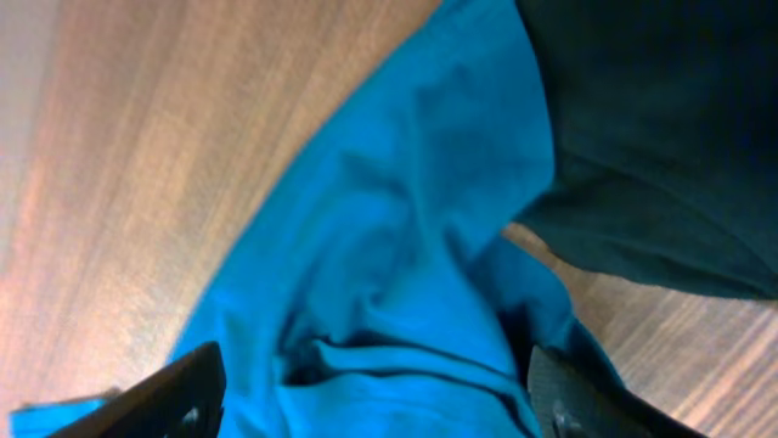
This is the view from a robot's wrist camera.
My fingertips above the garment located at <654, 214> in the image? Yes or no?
no
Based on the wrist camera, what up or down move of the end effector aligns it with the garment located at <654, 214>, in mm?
4 millimetres up
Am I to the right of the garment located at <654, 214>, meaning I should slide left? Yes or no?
no
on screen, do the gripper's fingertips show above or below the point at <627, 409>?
above
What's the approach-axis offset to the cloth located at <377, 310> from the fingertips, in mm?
105 millimetres
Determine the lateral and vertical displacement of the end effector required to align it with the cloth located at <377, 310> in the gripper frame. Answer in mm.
5 millimetres to the left, then 66 millimetres down
